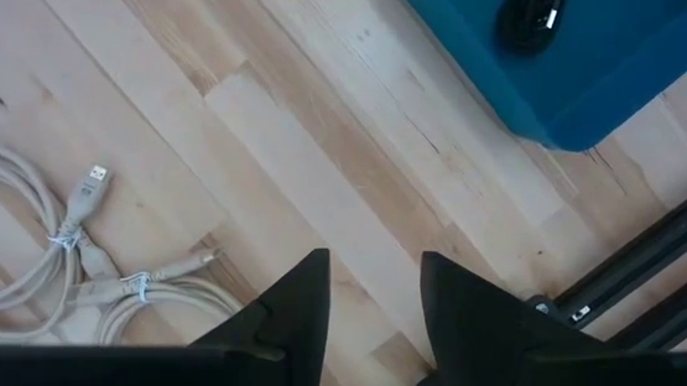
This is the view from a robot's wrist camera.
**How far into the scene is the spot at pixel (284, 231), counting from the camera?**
31.4 cm.

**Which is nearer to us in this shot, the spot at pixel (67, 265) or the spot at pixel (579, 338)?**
The spot at pixel (579, 338).

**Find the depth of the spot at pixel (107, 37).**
29.9 cm.

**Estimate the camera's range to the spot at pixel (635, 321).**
31.1 cm.

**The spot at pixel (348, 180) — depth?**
31.0 cm.

